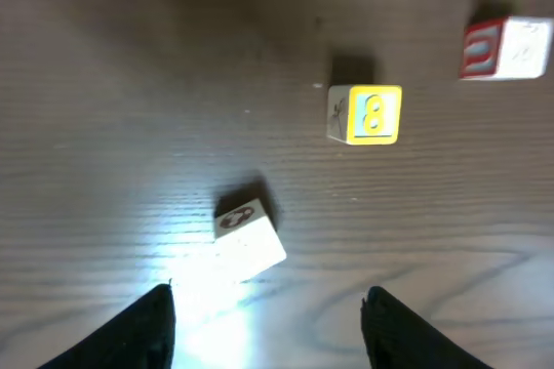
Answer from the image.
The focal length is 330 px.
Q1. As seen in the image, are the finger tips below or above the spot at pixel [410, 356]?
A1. Above.

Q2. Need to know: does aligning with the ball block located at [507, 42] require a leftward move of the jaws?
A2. No.

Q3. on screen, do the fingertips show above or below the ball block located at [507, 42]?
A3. Below.

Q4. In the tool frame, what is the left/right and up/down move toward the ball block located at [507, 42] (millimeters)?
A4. 130 millimeters to the right and 63 millimeters up.

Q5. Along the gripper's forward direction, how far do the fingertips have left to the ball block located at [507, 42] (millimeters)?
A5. 126 millimeters.

